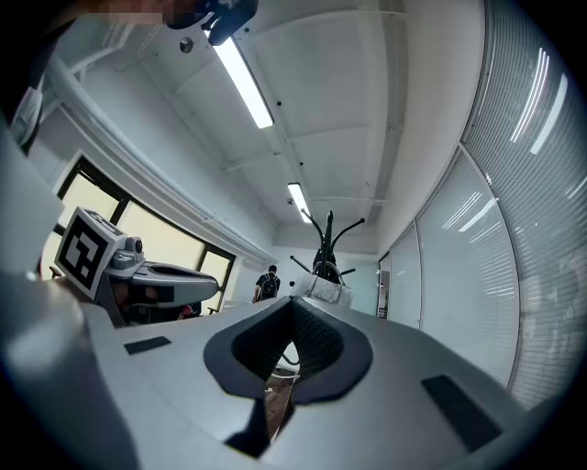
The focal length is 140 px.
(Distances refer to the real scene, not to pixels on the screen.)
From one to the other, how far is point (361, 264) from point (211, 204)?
11.963ft

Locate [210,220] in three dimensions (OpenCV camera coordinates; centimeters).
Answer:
(-129.4, -18.3, 194.4)

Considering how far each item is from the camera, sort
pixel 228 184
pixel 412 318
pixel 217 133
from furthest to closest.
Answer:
pixel 228 184, pixel 217 133, pixel 412 318

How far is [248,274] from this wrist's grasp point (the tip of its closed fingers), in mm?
3767

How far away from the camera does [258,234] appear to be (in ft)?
11.394

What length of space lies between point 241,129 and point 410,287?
334.7cm

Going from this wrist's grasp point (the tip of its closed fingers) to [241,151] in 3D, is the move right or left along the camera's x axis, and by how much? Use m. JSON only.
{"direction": "left", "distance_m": 0.931}

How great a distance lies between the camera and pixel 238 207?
9.212ft

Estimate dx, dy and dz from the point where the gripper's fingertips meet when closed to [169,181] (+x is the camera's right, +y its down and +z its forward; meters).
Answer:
(-1.520, -0.679, 1.185)

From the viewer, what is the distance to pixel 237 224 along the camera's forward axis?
279.6 centimetres

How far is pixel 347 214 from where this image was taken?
11.135 ft

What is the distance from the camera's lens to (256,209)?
130.70 inches

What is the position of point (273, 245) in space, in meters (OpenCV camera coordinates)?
(-0.622, 0.385, 4.103)

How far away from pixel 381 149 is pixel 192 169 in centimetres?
289.7

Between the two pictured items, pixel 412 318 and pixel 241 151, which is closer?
pixel 412 318

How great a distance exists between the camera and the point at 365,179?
7.645 ft

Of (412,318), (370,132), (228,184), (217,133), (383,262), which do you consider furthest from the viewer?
(383,262)

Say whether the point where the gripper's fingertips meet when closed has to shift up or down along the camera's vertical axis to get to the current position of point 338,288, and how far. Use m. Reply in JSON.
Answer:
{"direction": "down", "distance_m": 0.123}

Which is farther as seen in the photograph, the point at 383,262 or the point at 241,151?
the point at 383,262

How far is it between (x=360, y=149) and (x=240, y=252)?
127.00 inches

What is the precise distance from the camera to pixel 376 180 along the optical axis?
2208 mm

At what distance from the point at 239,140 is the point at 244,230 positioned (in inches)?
71.86

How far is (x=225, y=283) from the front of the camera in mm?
3110

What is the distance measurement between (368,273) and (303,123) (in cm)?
346.8

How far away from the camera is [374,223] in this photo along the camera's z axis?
352.8 centimetres

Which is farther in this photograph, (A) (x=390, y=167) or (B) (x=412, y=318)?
(A) (x=390, y=167)

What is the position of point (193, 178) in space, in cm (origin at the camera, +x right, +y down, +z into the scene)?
(-159.6, -85.2, 181.8)
